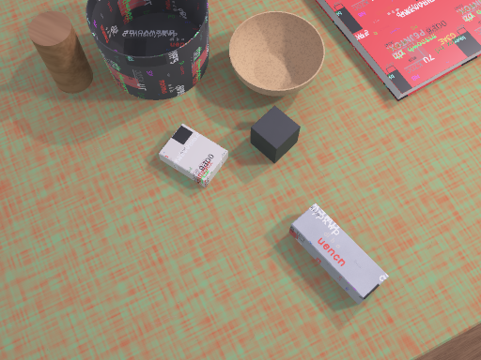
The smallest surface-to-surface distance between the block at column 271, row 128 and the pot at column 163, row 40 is 9.1 cm.
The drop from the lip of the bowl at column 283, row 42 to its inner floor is 3.9 cm.
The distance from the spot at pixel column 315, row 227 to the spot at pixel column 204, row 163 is 12.9 cm.
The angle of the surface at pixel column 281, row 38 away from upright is 45°.
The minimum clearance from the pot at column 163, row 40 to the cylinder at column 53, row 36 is 1.5 cm.
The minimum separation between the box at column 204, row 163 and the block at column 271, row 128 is 2.9 cm.
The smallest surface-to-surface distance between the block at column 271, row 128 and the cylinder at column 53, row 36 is 19.1 cm.
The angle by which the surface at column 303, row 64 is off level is 40°.
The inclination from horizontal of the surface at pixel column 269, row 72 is 0°.
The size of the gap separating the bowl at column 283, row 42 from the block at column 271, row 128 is 1.4 cm.
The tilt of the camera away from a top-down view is 23°.
